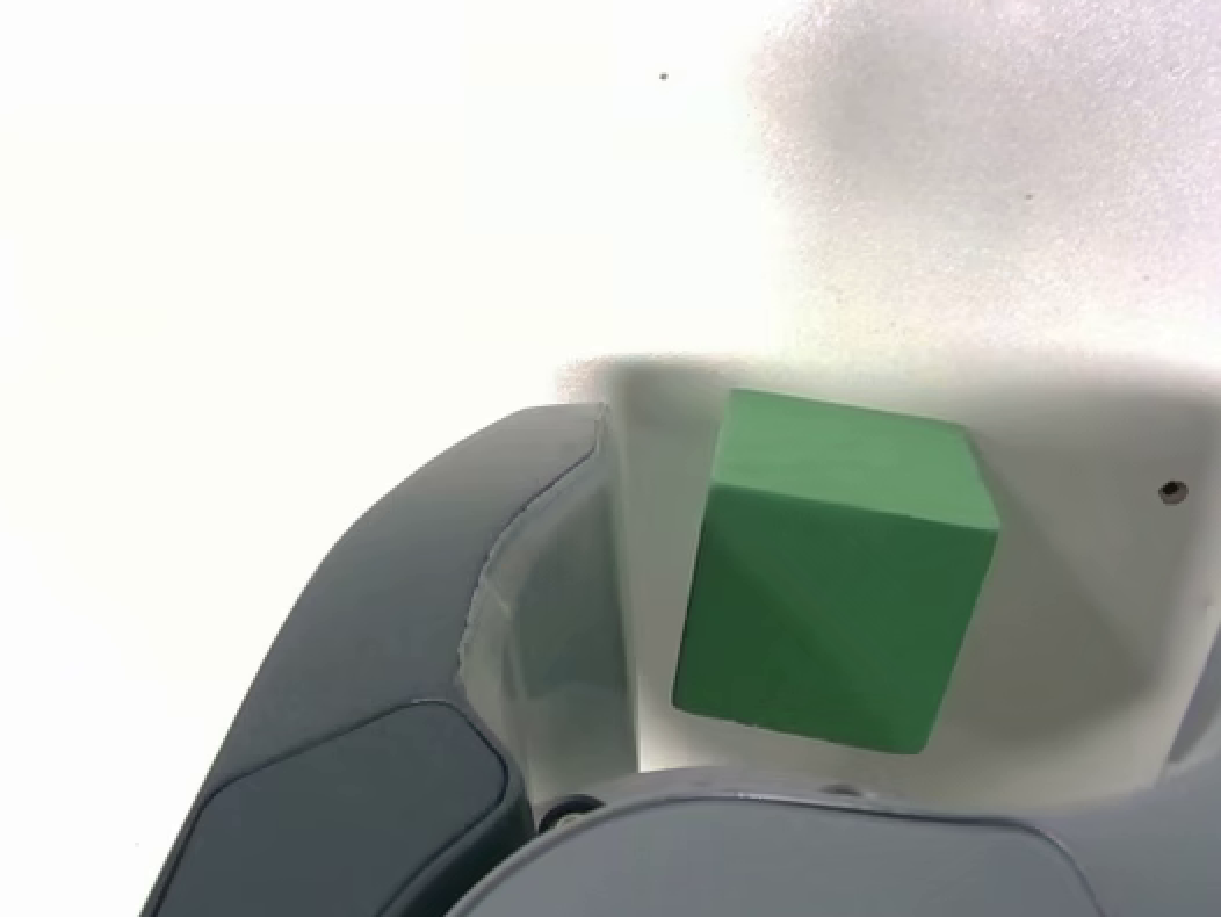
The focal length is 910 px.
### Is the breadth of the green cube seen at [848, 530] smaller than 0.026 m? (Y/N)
N

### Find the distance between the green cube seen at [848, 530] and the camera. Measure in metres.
0.12 m

